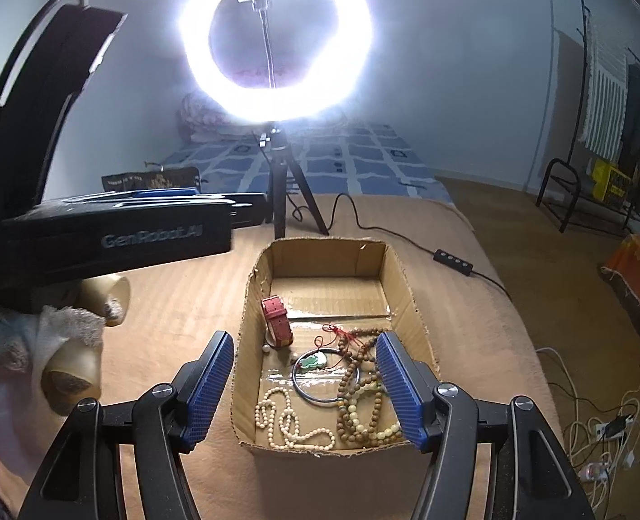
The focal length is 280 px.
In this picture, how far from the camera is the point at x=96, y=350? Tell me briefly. 8.7 centimetres.
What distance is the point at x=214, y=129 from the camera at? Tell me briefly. Roughly 103.9 centimetres.
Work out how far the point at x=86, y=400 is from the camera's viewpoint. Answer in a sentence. The camera is 5.8 centimetres from the point at x=86, y=400.
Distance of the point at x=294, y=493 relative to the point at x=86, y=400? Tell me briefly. 20.8 centimetres or so.
